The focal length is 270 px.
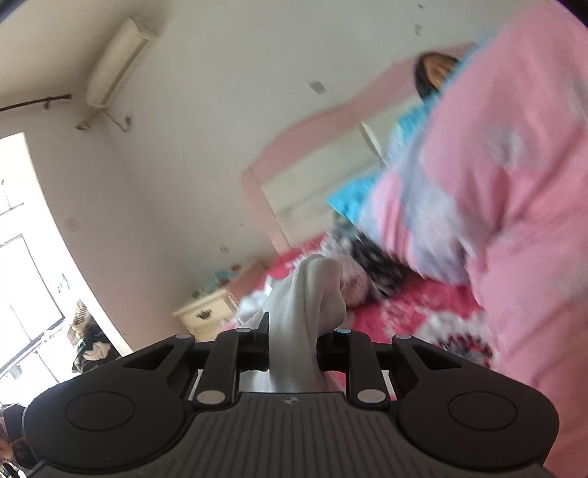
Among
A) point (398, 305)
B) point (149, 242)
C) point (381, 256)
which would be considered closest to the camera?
point (398, 305)

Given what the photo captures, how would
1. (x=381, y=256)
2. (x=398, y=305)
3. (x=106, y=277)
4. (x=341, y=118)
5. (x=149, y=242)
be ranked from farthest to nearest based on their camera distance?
(x=149, y=242), (x=106, y=277), (x=341, y=118), (x=381, y=256), (x=398, y=305)

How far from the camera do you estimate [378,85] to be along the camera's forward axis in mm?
1064

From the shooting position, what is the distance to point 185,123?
59.19 inches

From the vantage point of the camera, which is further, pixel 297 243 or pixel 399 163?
pixel 297 243

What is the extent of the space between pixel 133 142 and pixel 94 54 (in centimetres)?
86.9

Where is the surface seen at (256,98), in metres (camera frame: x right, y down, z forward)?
(-0.198, -0.812, 1.313)

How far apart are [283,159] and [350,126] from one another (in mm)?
373

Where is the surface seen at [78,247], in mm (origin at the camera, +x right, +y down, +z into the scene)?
(-1340, -21, 1340)

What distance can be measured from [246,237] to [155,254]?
71.6 cm

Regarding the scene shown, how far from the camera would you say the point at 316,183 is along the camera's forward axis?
132.7cm

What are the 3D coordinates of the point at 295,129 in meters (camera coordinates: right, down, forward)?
(0.011, -0.594, 1.265)

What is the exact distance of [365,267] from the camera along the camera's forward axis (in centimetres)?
60.9

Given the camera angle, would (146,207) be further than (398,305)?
Yes

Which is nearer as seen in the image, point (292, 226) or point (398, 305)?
point (398, 305)

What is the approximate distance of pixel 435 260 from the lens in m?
0.376

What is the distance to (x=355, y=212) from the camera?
829mm

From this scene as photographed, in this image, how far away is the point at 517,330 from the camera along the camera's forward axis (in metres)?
0.162

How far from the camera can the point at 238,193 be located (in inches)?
62.77

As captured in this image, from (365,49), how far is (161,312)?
197.1cm

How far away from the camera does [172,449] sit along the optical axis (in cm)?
3.9

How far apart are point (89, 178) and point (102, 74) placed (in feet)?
2.585

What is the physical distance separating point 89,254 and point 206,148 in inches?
39.48
